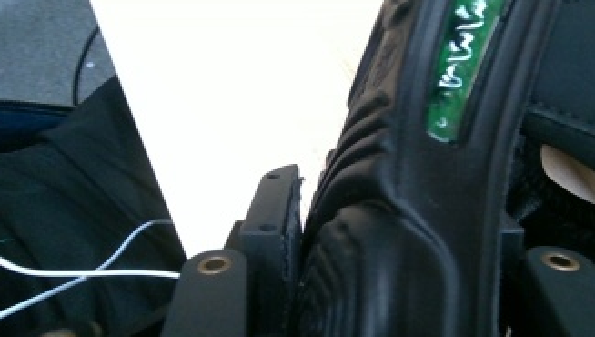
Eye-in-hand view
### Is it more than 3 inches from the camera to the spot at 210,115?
Yes

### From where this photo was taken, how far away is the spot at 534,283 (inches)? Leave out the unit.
2.5

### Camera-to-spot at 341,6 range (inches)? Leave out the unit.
6.6

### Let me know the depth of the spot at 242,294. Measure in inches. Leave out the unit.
2.5

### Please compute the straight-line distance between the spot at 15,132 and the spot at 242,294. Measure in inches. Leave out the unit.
13.0

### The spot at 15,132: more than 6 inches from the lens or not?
Yes

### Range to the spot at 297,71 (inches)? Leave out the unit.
6.3

